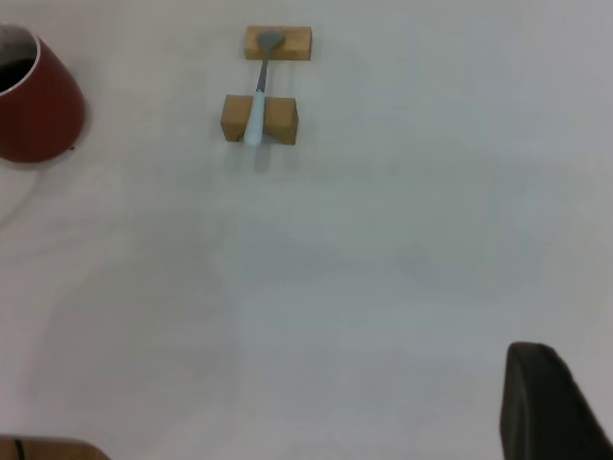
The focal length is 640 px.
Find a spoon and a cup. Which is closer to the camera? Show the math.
Spoon: at (268, 39), depth ~ 61.6 cm
Cup: at (40, 98), depth ~ 52.4 cm
Compare the depths: 52.4 < 61.6
Answer: cup
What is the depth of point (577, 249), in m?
0.514
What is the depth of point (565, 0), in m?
0.647
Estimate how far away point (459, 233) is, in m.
0.524
